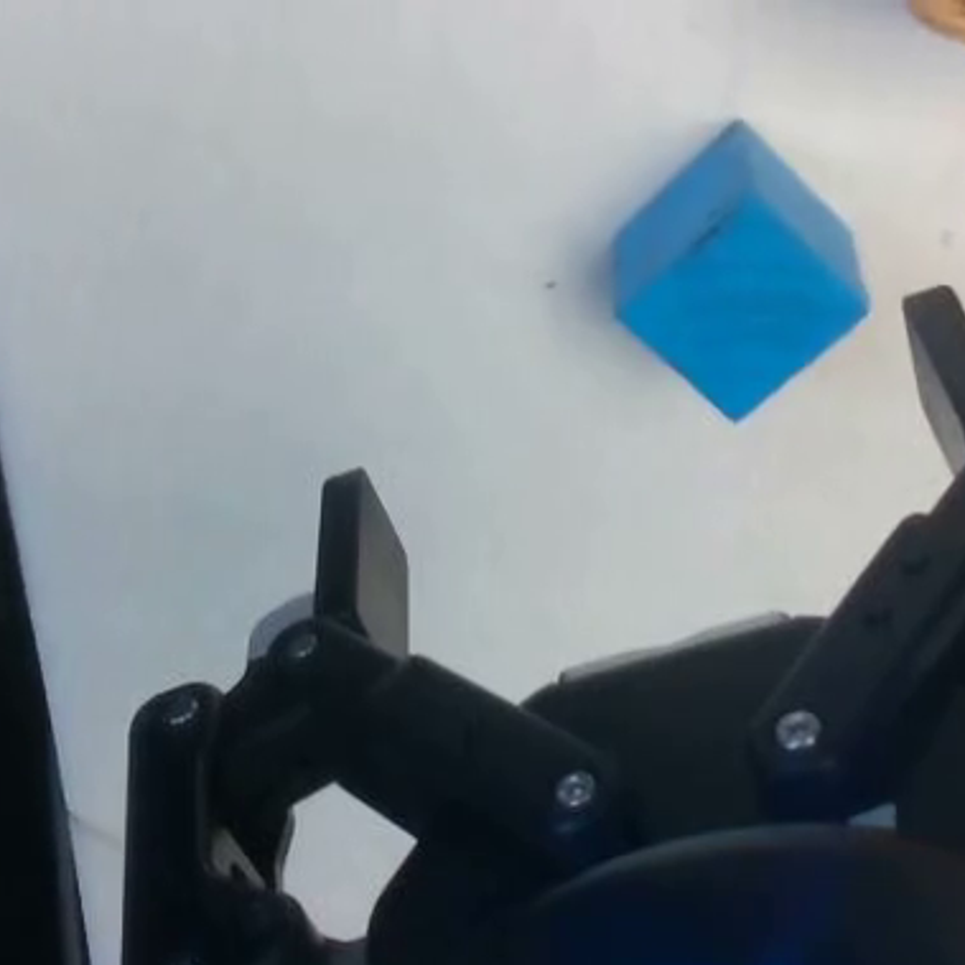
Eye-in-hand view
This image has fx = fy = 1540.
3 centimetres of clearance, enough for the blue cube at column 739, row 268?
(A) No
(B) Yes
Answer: (A)
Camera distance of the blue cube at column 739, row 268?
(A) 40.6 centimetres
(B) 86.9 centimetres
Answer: (A)
